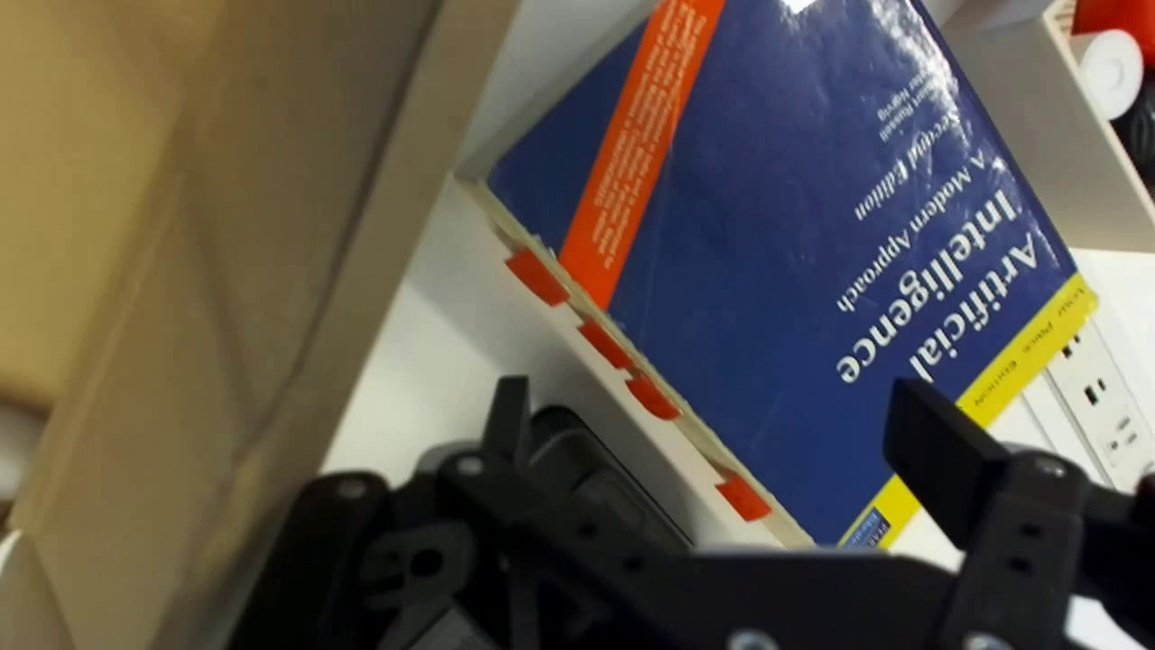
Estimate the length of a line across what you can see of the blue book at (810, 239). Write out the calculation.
Real size ~ 18.6 cm
Edges: (655, 386), (970, 89)
Size in pixels = sqrt((970 - 655)**2 + (386 - 89)**2) = 433 px
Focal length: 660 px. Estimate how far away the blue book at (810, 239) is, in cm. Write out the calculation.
Depth = focal length * real size / size in pixels = 660 * 18.6 / 433 = 28.4 cm
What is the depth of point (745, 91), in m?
0.25
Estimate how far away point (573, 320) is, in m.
0.27
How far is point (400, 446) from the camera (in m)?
0.28
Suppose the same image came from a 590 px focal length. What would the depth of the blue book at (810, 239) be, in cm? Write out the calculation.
Depth = focal length * real size / size in pixels = 590 * 18.6 / 433 = 25.3 cm
